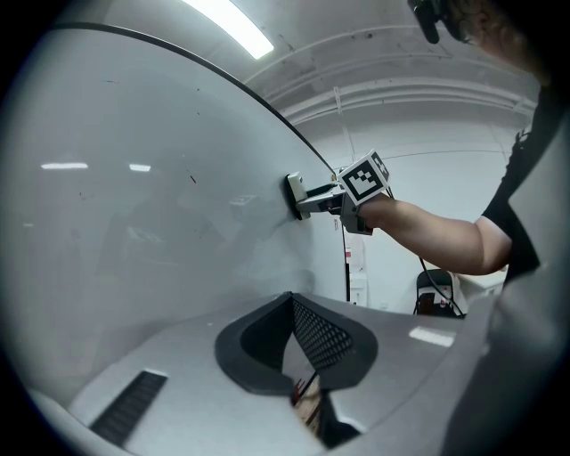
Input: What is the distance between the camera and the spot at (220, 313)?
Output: 15.5 cm
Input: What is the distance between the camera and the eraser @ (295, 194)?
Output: 30.7 cm
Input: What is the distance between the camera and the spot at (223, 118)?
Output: 18.7 cm
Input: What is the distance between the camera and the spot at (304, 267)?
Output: 35.6 cm
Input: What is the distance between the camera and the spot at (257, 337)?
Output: 6.8 cm
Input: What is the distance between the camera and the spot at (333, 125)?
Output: 167.2 cm
